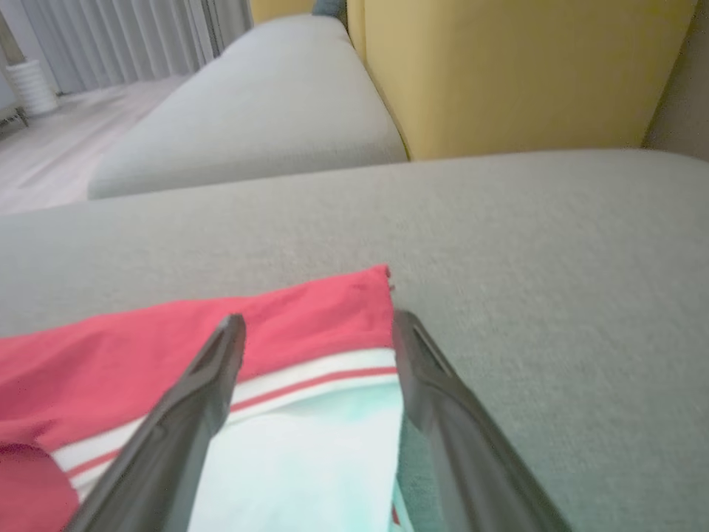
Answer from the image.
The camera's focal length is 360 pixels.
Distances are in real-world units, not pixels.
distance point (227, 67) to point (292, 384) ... 47.7 inches.
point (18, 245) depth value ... 12.8 inches.
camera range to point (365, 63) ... 49.6 inches.
